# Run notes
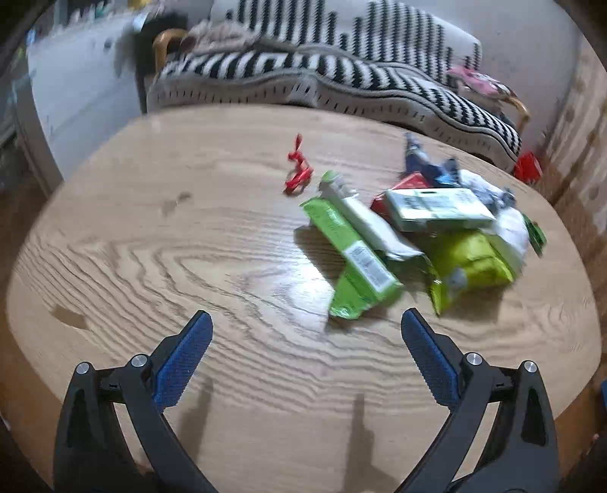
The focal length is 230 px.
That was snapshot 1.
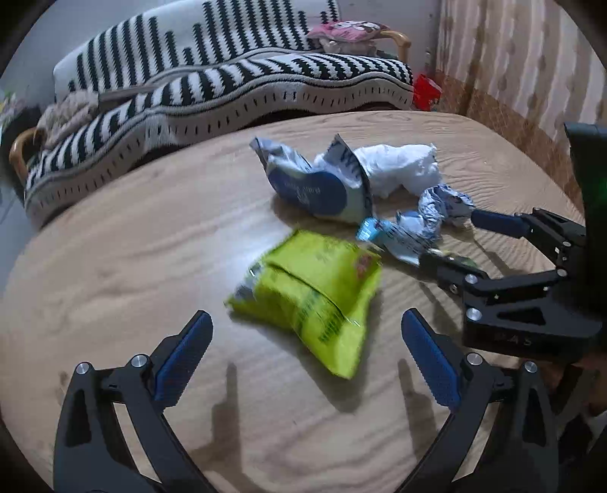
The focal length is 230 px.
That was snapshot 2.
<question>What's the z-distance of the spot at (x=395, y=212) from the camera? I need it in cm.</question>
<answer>~20.4 centimetres.</answer>
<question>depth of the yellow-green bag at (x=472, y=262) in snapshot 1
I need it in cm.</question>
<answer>~16.4 centimetres.</answer>
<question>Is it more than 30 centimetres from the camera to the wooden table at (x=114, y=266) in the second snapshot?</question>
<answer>Nope.</answer>
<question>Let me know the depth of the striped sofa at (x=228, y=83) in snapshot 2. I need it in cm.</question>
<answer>~52.7 centimetres.</answer>
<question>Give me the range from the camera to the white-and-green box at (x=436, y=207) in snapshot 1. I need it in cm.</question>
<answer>~18.4 centimetres.</answer>
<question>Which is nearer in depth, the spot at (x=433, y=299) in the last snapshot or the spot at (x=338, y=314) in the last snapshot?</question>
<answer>The spot at (x=338, y=314) in the last snapshot.</answer>
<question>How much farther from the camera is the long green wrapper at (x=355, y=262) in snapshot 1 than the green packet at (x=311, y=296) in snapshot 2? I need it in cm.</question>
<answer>6.5 centimetres.</answer>
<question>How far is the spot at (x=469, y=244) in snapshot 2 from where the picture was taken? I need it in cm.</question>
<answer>~18.0 centimetres.</answer>
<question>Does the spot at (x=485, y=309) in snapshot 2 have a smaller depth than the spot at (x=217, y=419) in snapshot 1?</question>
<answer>Yep.</answer>
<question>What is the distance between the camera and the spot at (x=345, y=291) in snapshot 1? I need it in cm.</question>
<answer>~17.3 centimetres.</answer>
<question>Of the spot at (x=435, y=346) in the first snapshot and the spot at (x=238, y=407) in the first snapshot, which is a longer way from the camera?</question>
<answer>The spot at (x=238, y=407) in the first snapshot.</answer>
